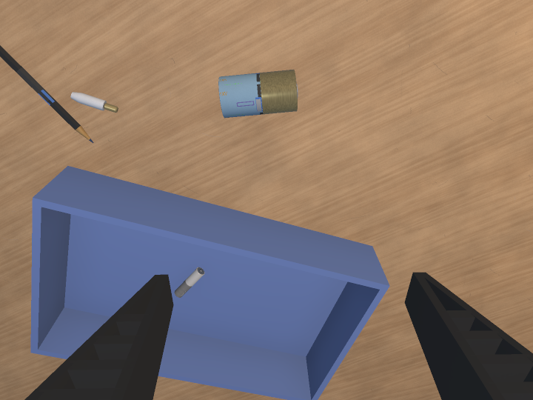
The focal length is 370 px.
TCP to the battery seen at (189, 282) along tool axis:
21.3 cm
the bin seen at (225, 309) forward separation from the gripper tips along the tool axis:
22.1 cm
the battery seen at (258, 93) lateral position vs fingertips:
1.0 cm to the left
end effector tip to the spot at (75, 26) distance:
28.6 cm
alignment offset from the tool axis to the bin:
5.3 cm to the left, then 25.1 cm down
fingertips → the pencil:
29.7 cm
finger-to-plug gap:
26.9 cm
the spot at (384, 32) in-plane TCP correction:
9.1 cm to the right, then 5.0 cm up
